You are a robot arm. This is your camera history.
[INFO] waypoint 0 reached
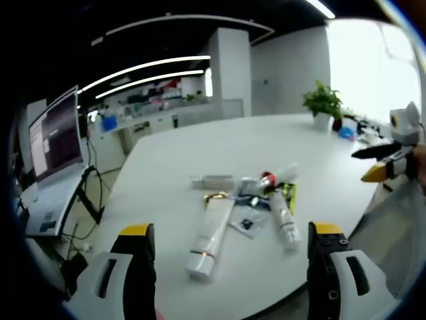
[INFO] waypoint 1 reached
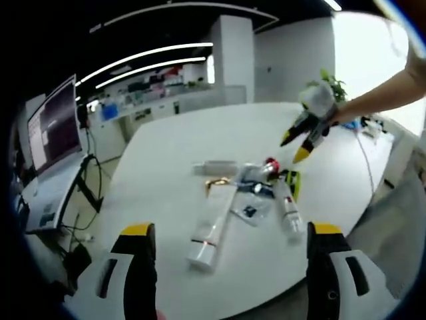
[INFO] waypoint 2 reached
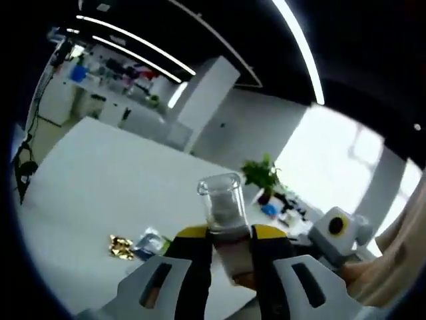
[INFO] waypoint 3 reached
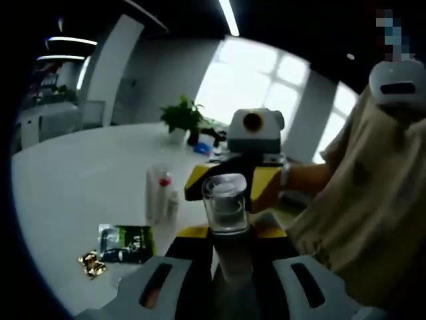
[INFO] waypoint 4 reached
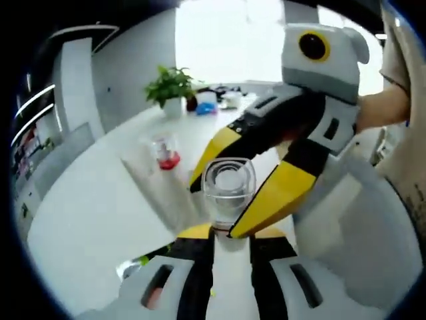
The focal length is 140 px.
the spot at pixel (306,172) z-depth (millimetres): 61
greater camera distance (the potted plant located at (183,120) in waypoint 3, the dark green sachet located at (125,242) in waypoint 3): potted plant
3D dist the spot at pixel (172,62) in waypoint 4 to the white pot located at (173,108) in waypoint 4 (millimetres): 1638
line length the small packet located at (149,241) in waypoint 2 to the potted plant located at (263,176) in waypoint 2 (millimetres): 921
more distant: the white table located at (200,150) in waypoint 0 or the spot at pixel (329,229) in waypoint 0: white table located at (200,150) in waypoint 0
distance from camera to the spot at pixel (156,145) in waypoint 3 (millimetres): 874
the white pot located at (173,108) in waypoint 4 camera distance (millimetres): 813
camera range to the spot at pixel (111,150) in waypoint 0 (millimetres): 1881
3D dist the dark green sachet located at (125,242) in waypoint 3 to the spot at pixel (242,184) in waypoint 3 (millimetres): 353
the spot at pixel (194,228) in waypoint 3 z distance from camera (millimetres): 97
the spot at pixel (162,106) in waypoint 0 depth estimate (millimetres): 4044
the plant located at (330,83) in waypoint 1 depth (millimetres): 709
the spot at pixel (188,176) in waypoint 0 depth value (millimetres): 439
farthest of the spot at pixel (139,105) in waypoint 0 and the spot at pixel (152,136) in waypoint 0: spot at pixel (139,105) in waypoint 0
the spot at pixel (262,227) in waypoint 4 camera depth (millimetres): 65
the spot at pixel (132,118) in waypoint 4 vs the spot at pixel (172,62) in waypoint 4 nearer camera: spot at pixel (132,118) in waypoint 4
